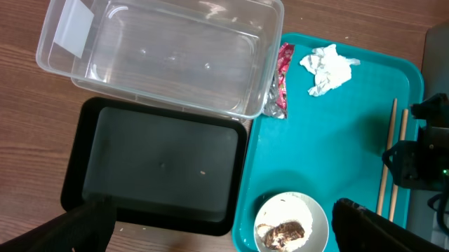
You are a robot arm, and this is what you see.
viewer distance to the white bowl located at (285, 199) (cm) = 39.3
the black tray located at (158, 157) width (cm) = 27.6
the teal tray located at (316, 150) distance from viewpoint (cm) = 41.7
